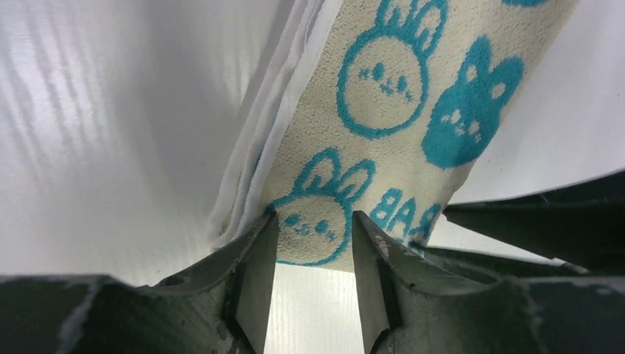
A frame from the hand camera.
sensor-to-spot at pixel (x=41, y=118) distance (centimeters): 9.9
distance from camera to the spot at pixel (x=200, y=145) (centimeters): 12.6
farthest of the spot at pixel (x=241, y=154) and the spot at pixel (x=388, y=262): spot at pixel (x=241, y=154)
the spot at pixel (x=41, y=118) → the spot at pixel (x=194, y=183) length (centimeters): 5.3
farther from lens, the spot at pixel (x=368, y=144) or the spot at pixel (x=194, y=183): spot at pixel (x=368, y=144)
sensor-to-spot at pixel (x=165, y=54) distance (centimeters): 10.8
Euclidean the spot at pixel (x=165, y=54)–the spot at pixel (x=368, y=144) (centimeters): 9.1
